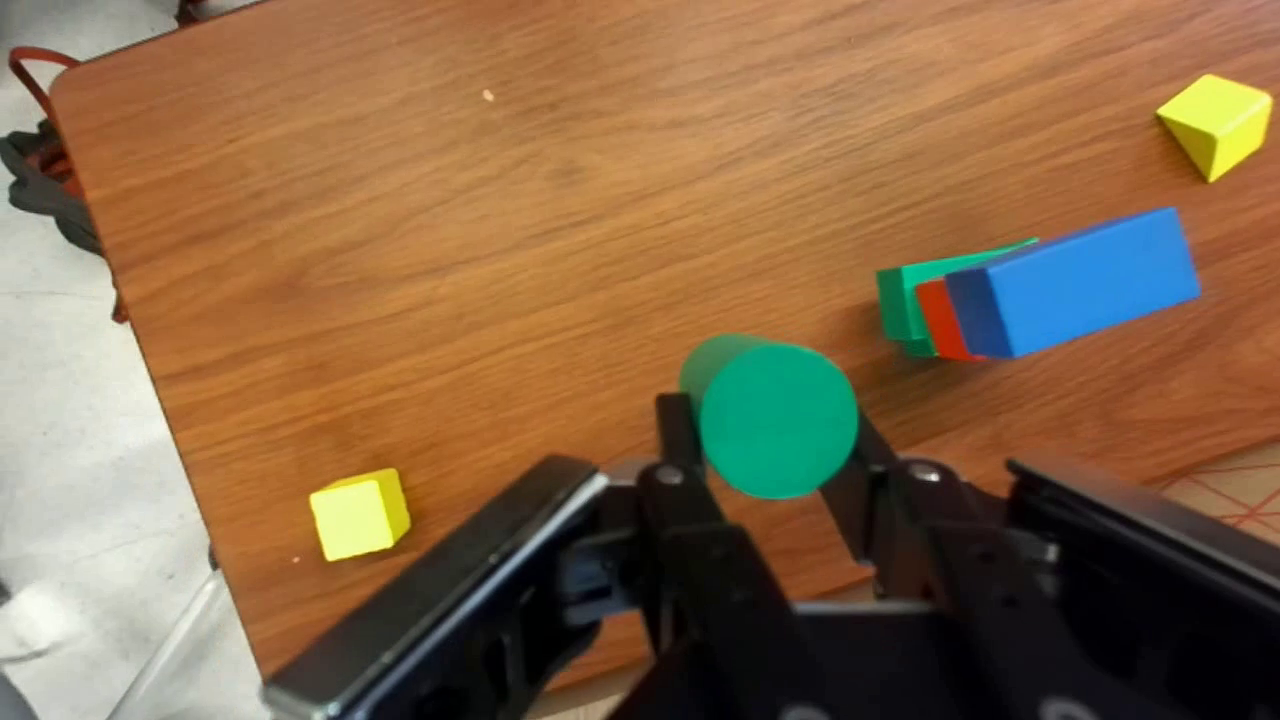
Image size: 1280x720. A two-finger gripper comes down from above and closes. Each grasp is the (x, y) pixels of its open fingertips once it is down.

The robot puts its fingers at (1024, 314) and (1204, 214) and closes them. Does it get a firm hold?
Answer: No

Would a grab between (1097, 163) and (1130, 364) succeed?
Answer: Yes

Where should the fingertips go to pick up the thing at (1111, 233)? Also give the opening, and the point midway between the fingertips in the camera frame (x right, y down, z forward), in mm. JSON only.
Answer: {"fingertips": [[1017, 213], [1045, 366]], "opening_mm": 52, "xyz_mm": [130, -24, 246]}

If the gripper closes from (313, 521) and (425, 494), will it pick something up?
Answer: Yes

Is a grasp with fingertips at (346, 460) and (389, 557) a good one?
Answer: Yes

